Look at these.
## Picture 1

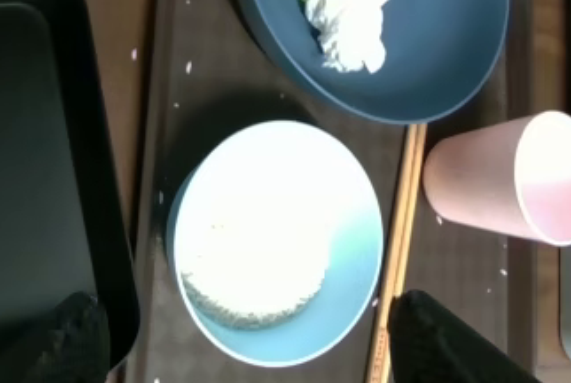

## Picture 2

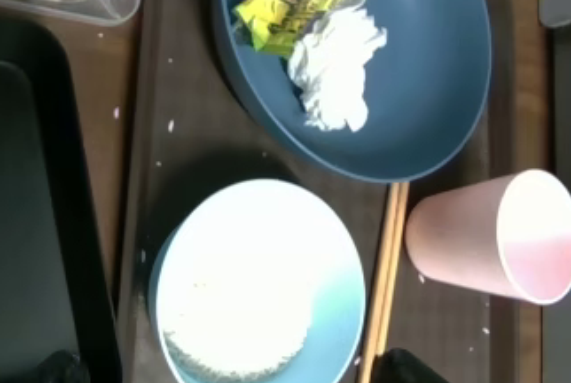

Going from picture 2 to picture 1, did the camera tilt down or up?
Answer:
Down.
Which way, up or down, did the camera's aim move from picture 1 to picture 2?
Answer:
Up.
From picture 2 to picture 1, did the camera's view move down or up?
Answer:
Down.
